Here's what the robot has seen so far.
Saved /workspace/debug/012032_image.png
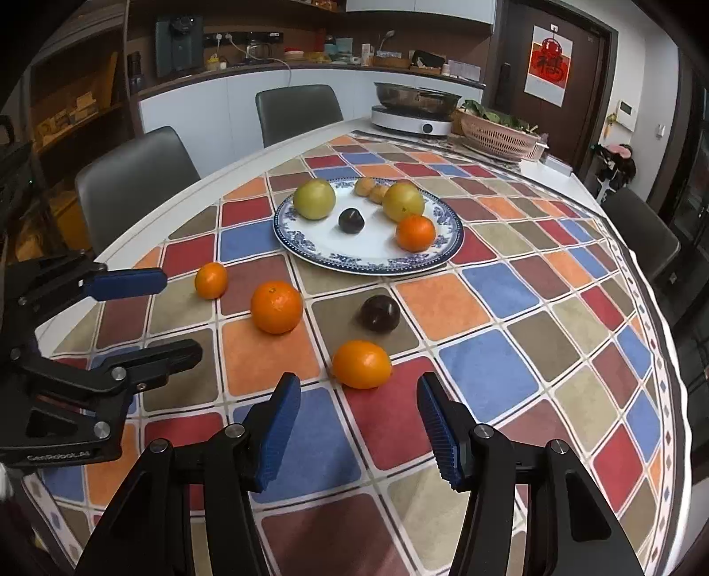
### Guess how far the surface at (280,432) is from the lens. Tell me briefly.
About 8.8 cm.

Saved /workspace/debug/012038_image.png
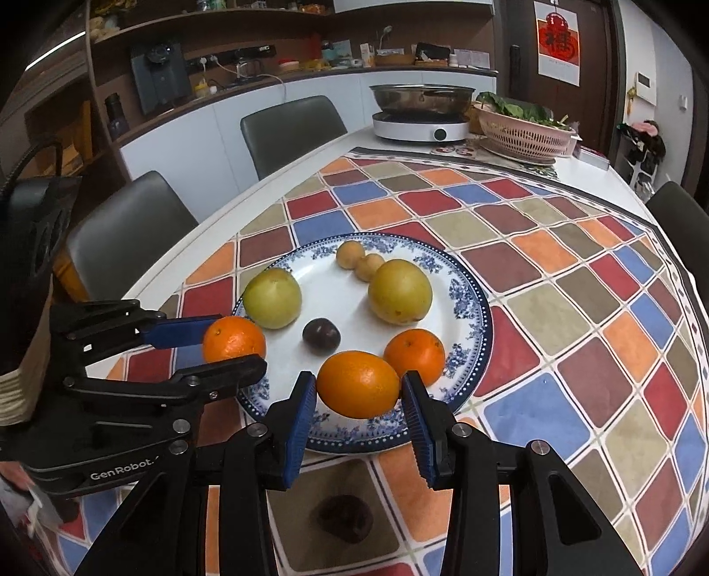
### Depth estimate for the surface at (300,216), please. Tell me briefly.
36.1 cm.

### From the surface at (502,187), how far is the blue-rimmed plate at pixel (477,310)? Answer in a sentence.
I'd say 29.9 cm.

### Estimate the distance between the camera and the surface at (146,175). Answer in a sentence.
It's roughly 53.7 cm from the lens.

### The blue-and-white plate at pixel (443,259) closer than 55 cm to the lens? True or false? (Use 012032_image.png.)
True

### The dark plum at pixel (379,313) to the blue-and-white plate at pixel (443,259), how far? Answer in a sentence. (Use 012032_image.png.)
My estimate is 9.8 cm.

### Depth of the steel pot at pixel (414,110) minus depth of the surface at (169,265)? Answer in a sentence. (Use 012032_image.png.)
That's about 34.8 cm.

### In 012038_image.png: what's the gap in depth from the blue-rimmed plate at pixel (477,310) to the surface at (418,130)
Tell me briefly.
Close to 29.9 cm.

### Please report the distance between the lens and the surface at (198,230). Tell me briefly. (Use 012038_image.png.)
Estimated at 39.0 cm.

